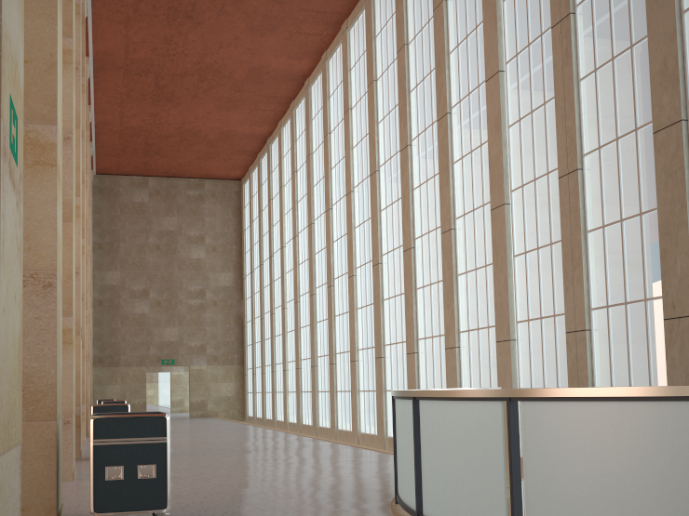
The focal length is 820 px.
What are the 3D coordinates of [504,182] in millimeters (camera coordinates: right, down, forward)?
(4085, -1912, 21485)

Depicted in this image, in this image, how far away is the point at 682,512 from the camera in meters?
6.49

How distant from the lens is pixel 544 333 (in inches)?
771

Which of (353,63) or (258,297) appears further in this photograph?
(258,297)

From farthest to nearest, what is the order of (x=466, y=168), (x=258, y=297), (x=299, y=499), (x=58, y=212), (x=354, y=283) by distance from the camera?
(x=258, y=297) > (x=354, y=283) > (x=466, y=168) > (x=299, y=499) > (x=58, y=212)

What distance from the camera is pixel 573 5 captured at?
18.8 metres

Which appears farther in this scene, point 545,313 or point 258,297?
point 258,297

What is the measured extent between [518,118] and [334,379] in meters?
18.2

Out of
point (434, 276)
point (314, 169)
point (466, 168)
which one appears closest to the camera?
point (466, 168)

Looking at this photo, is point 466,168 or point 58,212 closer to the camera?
point 58,212

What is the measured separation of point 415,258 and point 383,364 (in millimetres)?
4783

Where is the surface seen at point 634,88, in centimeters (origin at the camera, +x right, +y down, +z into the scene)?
(567, -329, 1665)

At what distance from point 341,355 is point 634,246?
20.7m

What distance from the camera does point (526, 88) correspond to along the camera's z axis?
68.4 feet

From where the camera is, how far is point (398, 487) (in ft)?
39.3

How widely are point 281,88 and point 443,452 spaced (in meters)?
35.8

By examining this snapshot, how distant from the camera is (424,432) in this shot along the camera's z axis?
10.1 metres

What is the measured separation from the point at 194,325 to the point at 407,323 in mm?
33453

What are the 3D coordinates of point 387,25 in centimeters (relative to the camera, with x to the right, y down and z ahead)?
(156, -845, 3092)

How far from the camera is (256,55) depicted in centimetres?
3896

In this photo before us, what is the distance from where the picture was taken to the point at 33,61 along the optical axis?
11.7 m

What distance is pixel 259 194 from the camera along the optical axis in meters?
54.2

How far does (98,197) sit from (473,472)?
5323cm
